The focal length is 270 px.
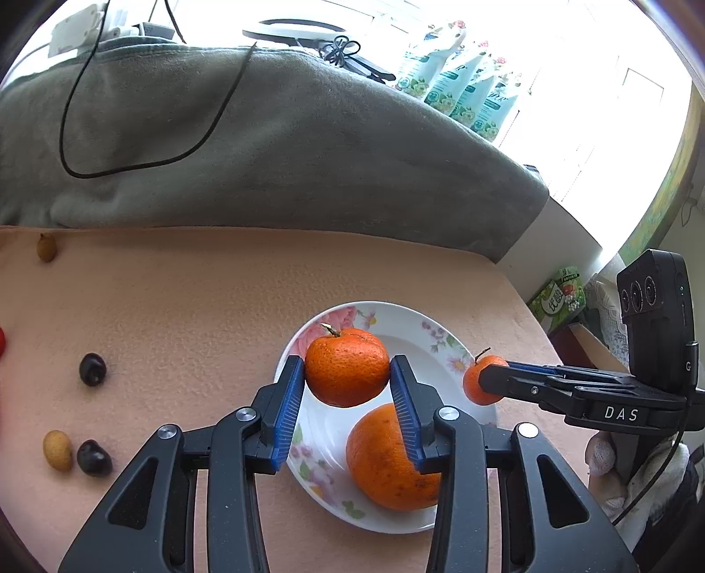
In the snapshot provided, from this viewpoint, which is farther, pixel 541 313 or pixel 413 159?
pixel 541 313

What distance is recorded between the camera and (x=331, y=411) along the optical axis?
176 mm

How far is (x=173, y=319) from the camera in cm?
18.2

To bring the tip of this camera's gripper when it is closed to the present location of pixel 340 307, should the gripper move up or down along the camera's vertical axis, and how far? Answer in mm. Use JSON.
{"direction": "up", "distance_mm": 24}

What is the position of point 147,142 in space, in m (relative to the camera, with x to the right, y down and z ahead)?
(-0.170, -0.129, 0.157)

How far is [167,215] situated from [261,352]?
15.7 centimetres

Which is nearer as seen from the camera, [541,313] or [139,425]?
[139,425]

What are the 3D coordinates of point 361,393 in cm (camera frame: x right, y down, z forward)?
(0.6, 4.3, 10.9)

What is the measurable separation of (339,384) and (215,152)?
0.204m

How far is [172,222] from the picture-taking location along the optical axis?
217mm

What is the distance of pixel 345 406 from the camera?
0.113m

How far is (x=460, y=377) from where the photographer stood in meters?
0.215

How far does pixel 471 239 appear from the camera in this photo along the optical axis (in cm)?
40.1

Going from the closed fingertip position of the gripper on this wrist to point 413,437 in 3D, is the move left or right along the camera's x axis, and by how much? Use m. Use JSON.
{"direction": "right", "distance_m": 0.021}

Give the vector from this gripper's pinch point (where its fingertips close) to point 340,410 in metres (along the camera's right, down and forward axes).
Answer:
(-0.005, 0.048, 0.050)

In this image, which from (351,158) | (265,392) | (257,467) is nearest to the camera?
(257,467)

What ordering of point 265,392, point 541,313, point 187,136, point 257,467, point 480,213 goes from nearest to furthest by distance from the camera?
point 257,467
point 265,392
point 187,136
point 480,213
point 541,313

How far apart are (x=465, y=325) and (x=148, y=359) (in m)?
0.323

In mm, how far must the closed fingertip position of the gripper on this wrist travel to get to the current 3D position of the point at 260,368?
86

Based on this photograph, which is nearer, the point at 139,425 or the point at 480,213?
the point at 139,425

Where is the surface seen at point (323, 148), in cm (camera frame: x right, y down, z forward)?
(-2.1, -12.8, 21.6)

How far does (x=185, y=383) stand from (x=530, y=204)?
1.690ft

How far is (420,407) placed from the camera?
0.082 m

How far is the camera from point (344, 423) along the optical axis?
0.571 feet

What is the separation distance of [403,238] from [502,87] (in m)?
0.423

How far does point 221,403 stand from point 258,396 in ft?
0.301

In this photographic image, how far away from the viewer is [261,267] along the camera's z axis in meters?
0.250
